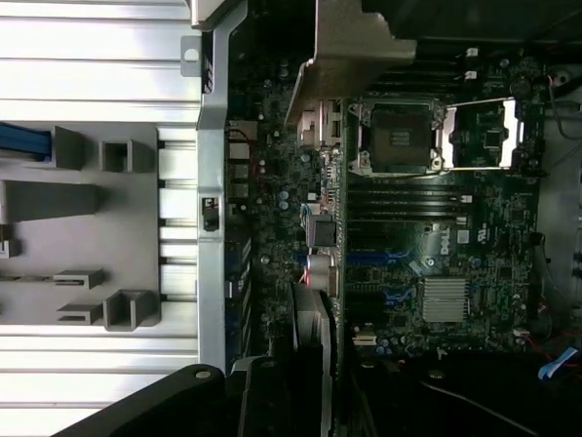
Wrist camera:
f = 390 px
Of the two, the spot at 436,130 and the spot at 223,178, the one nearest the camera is the spot at 223,178.
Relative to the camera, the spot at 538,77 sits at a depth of 0.372 m.
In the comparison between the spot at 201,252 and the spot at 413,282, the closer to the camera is the spot at 201,252.
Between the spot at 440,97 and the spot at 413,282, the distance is 0.183 m.
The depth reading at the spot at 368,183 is 0.376 m.
